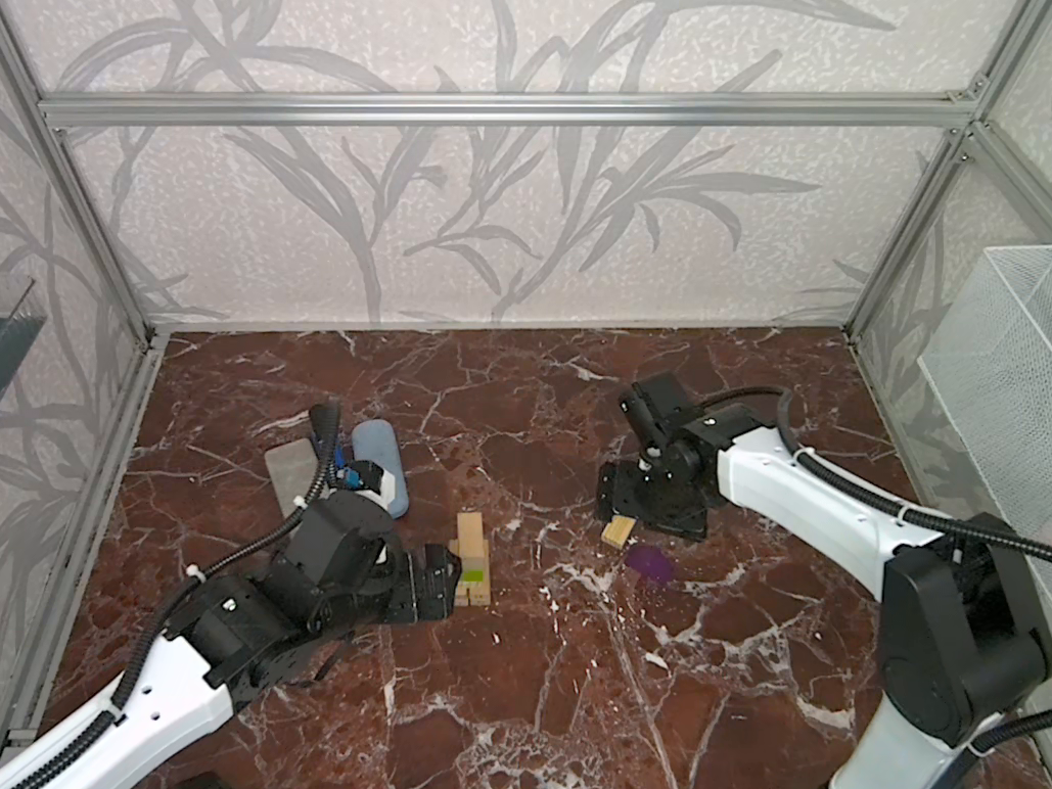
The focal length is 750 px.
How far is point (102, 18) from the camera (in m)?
0.896
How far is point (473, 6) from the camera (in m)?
0.895
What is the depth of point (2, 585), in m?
0.926
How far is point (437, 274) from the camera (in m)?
1.203
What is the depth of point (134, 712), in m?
0.470
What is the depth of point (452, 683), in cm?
87.6
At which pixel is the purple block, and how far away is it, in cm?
(651, 561), 95.5 cm
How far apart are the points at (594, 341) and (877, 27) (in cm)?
56.0
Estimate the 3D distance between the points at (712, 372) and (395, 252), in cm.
53.4
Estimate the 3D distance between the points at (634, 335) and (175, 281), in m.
0.749
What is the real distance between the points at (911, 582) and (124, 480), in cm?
96.0
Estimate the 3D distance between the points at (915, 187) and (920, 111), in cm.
13.9
